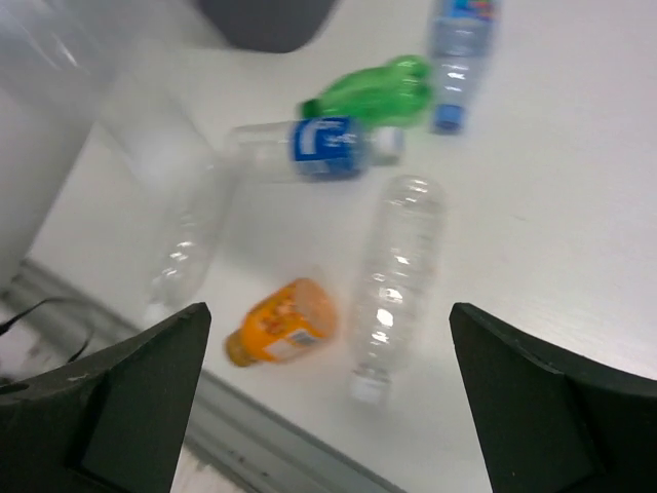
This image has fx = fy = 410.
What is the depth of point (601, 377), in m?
0.077
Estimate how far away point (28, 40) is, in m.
0.675
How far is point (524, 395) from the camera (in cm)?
9.2
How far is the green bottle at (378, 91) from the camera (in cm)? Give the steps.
Real size ~ 13.0 cm
Edge pixels: (319, 95), (430, 89)
Apparent size = sqrt((430 - 319)**2 + (95 - 89)**2) = 111 px
Distance = focal length * real size / apparent size = 410 * 13.0 / 111 = 48.0 cm
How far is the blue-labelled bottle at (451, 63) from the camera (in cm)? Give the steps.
Real size ~ 5.5 cm
Edge pixels: (433, 60), (482, 69)
Apparent size = sqrt((482 - 433)**2 + (69 - 60)**2) = 50 px
Distance = focal length * real size / apparent size = 410 * 5.5 / 50 = 45.1 cm
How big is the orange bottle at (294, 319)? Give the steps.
Real size ~ 12.1 cm
Edge pixels: (231, 360), (330, 297)
Apparent size = sqrt((330 - 231)**2 + (360 - 297)**2) = 117 px
